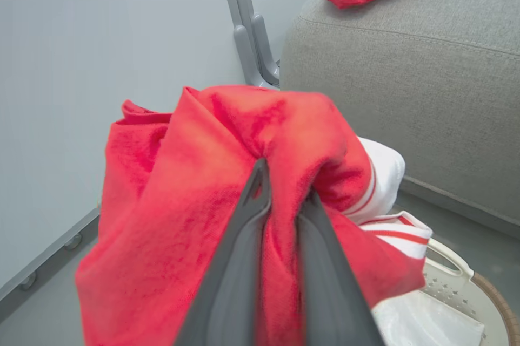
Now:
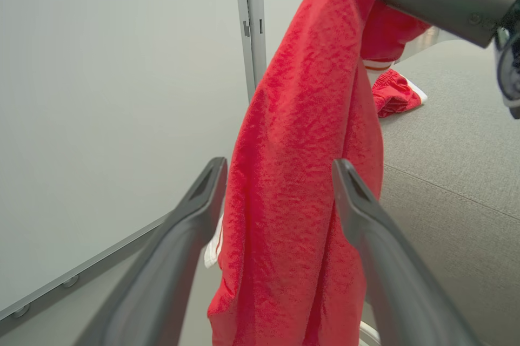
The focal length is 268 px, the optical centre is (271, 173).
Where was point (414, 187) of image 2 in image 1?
[471, 58]
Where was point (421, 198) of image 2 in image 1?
[482, 71]
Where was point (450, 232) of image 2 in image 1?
[519, 110]
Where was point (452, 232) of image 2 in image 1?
out of view
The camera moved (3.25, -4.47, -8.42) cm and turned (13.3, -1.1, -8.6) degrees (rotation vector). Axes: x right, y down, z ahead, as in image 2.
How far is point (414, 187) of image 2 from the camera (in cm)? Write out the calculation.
In image 1: (471, 58)
Lens distortion: too large to triangulate
Depth ≈ 38.7 cm
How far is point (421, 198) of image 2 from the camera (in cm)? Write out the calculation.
In image 1: (482, 71)
Lens distortion: too large to triangulate
Depth ≈ 38.1 cm
